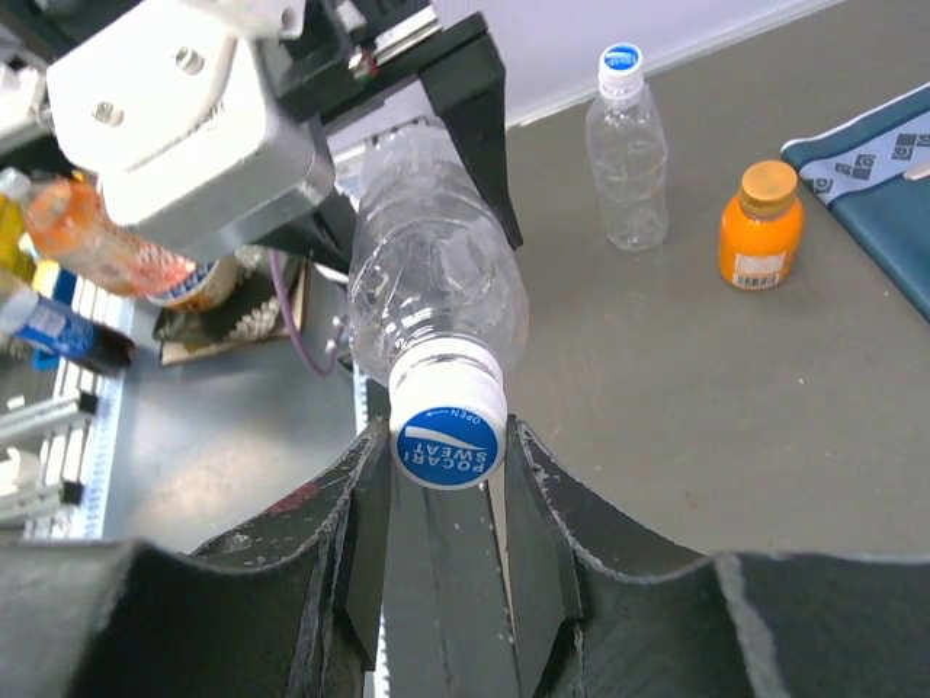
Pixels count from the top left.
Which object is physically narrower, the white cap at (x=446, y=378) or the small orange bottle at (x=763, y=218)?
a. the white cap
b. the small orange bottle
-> a
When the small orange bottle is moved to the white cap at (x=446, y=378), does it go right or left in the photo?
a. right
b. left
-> b
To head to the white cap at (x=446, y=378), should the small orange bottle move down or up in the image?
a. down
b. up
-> a
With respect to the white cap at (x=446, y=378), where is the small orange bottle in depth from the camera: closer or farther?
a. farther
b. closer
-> a
